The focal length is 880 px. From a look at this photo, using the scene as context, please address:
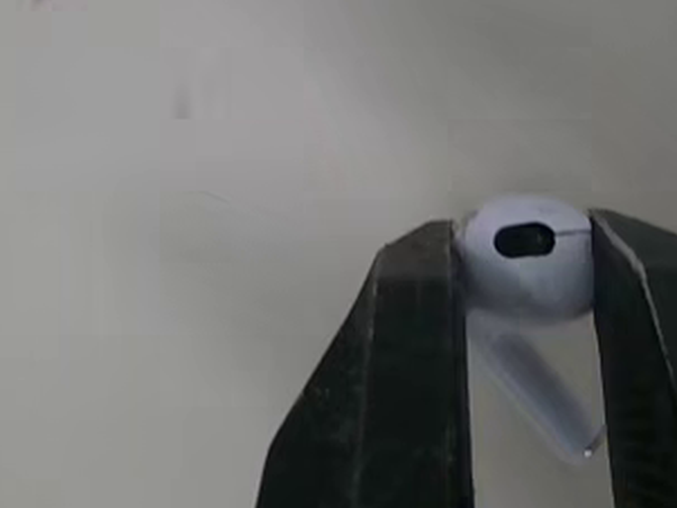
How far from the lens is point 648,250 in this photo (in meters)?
0.082

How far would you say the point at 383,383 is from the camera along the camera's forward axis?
7.0 cm

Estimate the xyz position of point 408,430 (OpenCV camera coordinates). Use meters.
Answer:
(0.005, 0.013, 0.067)

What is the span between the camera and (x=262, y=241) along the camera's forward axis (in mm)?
119

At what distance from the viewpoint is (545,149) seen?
0.362 feet

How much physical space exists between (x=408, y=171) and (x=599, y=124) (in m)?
0.025

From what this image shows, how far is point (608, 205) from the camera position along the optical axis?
0.359 feet

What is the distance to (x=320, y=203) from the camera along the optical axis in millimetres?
117

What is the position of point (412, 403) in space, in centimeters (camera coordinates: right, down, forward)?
(0.6, 1.1, 6.8)

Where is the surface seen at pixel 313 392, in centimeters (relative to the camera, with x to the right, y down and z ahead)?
(-0.2, 1.1, 7.2)

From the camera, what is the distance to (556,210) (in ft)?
0.315

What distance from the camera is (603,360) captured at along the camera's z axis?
8.8 centimetres

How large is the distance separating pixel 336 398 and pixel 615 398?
0.096ft

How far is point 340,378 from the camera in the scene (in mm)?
72
